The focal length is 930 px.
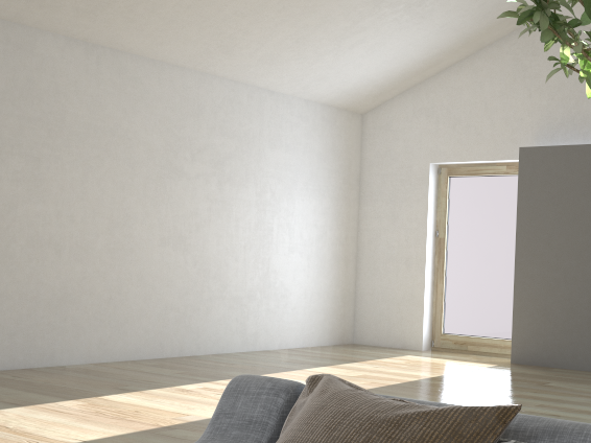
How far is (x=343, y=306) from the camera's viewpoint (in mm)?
10947

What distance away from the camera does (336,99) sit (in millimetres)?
10619

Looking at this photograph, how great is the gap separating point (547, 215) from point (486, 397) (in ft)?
9.87

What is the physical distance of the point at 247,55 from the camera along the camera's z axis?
9108 millimetres

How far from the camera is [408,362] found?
9.20 metres

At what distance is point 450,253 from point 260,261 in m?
2.26

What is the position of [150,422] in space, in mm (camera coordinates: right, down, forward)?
(-830, 1161, 5384)

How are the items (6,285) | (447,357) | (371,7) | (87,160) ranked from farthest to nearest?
(447,357) > (371,7) > (87,160) > (6,285)

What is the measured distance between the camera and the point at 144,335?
28.4 ft

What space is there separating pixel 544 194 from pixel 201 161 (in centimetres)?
346

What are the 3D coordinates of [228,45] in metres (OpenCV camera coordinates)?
(-0.62, -1.64, 8.81)

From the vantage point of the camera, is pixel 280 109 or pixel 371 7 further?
pixel 280 109

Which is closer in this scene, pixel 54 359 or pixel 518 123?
pixel 54 359

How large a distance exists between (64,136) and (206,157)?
164 centimetres

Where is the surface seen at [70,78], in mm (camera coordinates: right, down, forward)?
(-1885, -1196, 8055)

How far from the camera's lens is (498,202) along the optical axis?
33.4 ft

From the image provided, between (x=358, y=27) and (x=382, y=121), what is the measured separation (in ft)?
6.96

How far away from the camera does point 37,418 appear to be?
5.42 m

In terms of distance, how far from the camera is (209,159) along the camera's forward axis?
9286 mm

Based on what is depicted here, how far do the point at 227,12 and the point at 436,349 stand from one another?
462 centimetres

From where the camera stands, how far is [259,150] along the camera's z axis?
9833 millimetres

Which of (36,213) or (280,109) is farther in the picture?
(280,109)

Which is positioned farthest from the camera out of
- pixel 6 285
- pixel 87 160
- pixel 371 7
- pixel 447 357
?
pixel 447 357
